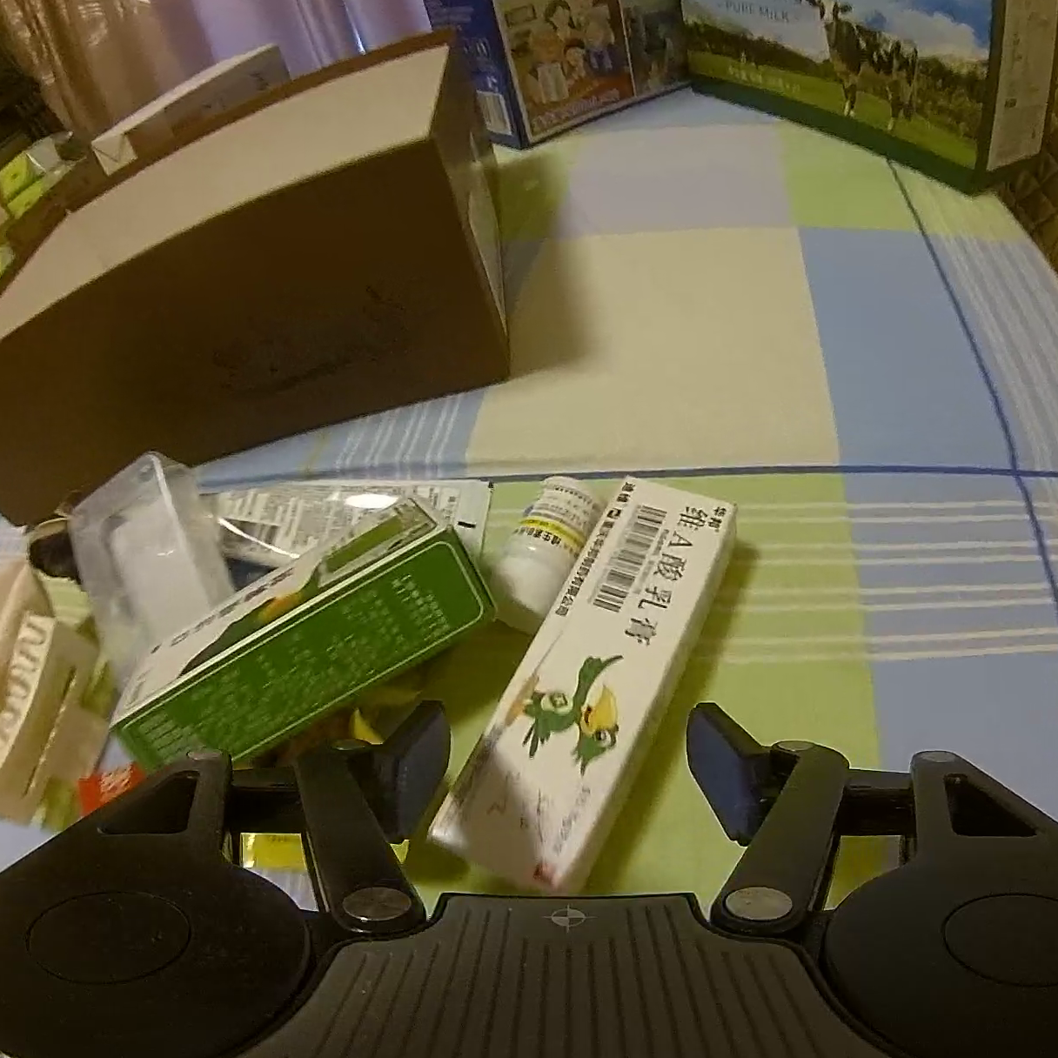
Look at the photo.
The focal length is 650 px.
Operator: To lose sight of the printed milk cartons @ <856, 55> as quickly as possible by panning, which way should the camera go, right or left?
Robot: Left
Operator: Which vertical edge of the picture, right or left, is nearest to the green carton @ <325, 646>?
Robot: Left
